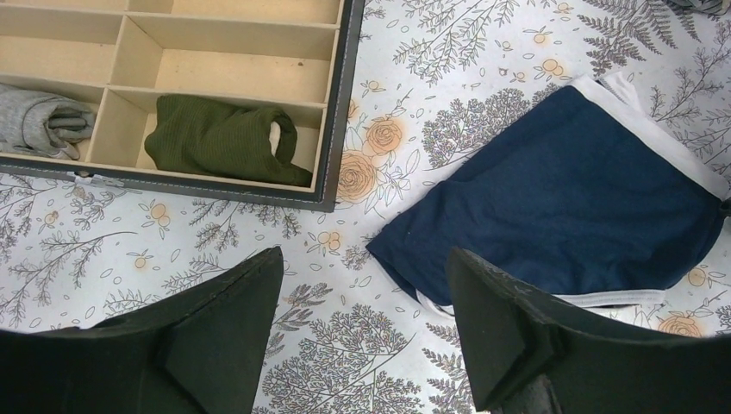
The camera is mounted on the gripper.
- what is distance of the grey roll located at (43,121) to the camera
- 25.7 centimeters
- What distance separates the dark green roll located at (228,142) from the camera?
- 23.6 centimeters
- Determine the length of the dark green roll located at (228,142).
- 9.5 centimeters
